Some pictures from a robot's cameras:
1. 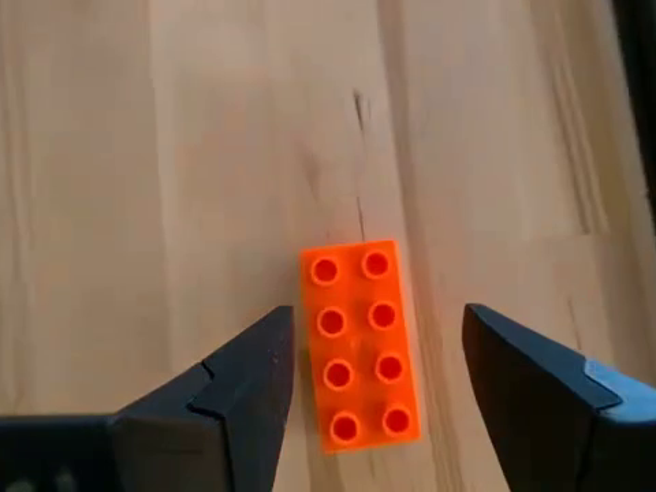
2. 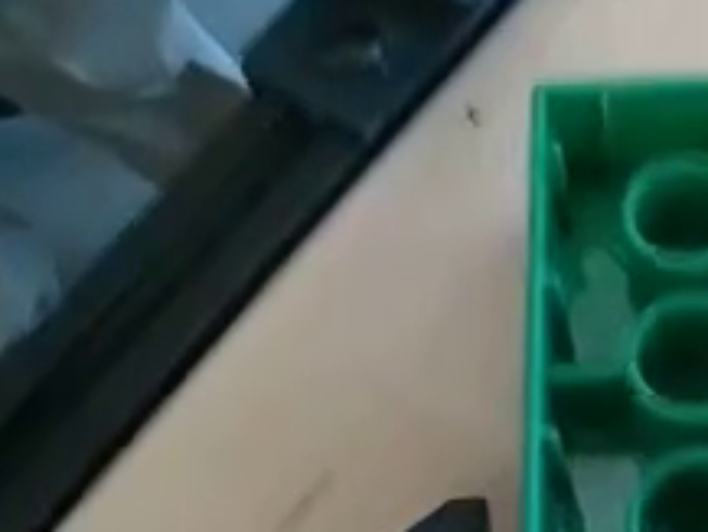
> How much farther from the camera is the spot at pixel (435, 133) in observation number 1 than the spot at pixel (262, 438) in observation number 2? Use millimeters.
48
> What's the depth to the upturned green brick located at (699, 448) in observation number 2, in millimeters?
98
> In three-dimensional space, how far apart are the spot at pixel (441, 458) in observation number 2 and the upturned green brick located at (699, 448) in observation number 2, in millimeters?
32
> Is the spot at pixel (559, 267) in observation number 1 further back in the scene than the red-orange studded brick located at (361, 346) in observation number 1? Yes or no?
Yes
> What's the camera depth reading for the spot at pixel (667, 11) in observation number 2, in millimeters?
142
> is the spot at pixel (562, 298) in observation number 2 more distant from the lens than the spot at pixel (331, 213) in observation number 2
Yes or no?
No
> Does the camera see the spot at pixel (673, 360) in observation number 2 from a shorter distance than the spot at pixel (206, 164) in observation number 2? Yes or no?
Yes
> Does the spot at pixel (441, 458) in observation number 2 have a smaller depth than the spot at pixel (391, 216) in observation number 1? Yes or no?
Yes
